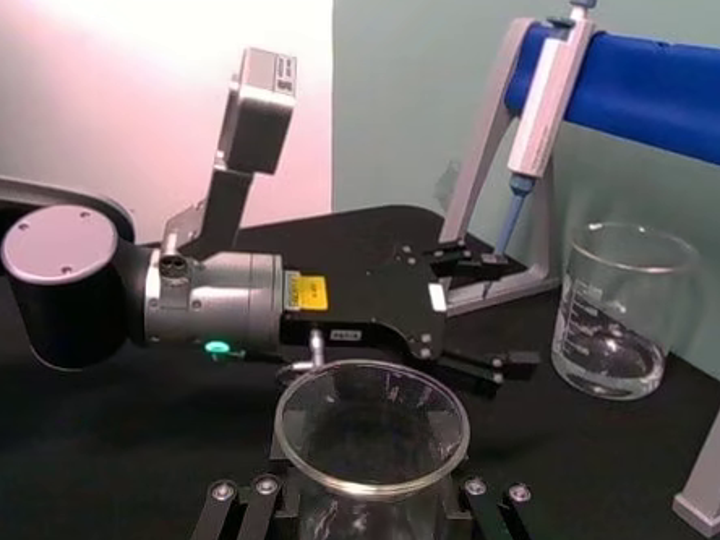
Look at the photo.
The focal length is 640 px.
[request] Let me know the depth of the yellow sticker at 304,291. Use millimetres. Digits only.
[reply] 372
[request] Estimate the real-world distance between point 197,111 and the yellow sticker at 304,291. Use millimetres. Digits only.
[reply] 707
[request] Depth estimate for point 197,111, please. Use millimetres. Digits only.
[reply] 989
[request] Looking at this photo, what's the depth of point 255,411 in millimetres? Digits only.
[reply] 483
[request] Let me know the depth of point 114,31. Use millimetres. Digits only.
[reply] 884
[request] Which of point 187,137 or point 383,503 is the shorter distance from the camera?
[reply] point 383,503
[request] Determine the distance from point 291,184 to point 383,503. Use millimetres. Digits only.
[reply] 1007
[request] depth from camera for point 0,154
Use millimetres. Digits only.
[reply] 888
